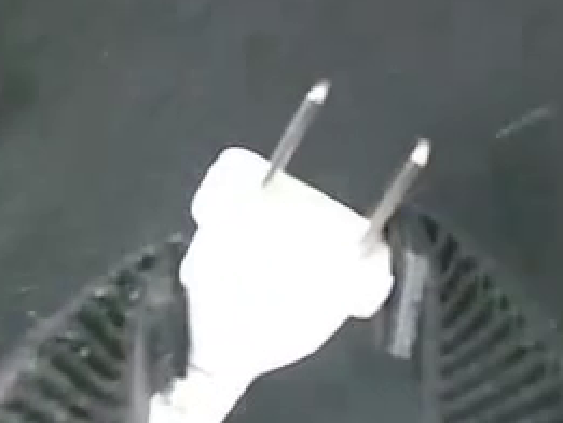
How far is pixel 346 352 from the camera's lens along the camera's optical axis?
0.209 m

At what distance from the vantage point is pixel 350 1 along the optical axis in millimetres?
191

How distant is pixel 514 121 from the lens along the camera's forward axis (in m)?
0.202

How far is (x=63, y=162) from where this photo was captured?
19.2 cm

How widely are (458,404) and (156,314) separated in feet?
0.120

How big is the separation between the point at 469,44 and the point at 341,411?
82mm

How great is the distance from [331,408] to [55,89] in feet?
0.287

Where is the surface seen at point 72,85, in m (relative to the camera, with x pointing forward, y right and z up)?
(0.189, -0.040, 0.024)

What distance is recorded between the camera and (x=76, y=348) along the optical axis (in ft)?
0.351

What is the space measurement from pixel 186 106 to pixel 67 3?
30 mm

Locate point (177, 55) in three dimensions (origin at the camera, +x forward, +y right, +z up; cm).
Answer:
(18.9, -2.0, 3.0)

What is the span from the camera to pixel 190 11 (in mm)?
188

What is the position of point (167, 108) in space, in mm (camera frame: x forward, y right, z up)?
(192, -22, 20)

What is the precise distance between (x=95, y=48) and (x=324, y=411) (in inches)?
3.51

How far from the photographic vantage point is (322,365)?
0.209 metres

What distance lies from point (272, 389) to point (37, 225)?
5.9 cm

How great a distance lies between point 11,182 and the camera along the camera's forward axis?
192mm

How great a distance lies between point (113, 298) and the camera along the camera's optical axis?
0.115 meters
